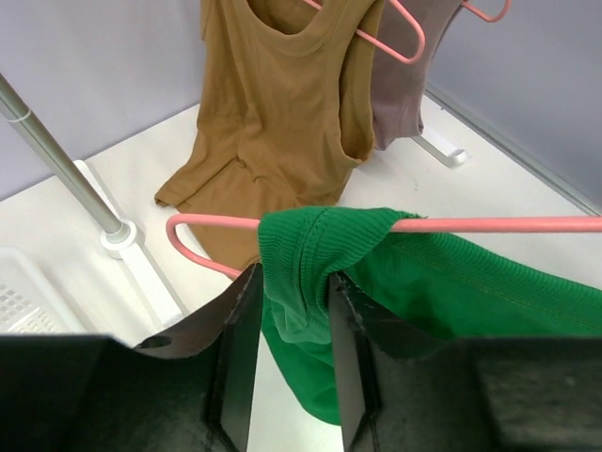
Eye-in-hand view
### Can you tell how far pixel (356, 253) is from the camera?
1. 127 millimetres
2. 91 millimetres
1

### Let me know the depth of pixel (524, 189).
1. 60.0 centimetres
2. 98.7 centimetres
1

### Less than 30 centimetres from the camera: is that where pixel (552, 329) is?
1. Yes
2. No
1

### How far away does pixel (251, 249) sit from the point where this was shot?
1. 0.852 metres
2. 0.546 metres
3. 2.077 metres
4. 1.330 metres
2

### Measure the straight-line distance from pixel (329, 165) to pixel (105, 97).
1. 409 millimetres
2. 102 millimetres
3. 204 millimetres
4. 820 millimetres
1

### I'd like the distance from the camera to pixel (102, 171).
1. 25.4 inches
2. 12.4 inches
1

